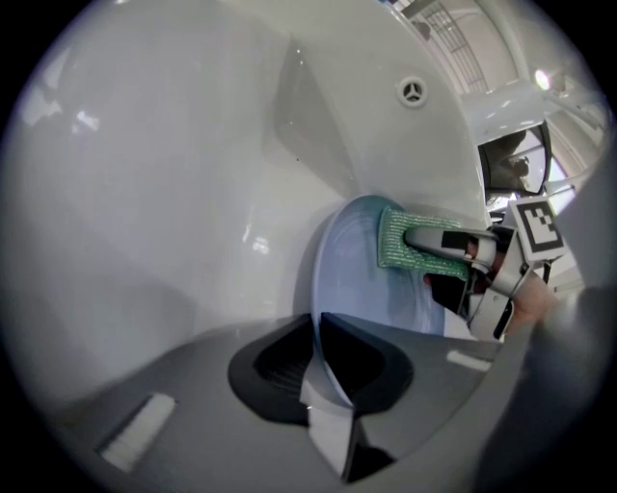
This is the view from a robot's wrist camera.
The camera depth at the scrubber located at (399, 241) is 16.7 cm.
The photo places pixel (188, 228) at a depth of 6.7 cm.
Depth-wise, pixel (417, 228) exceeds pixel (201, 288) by 8.3 cm.
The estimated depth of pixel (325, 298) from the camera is 12.7 cm.
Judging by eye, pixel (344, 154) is 12.8 cm from the camera.
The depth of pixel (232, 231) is 8.5 cm.
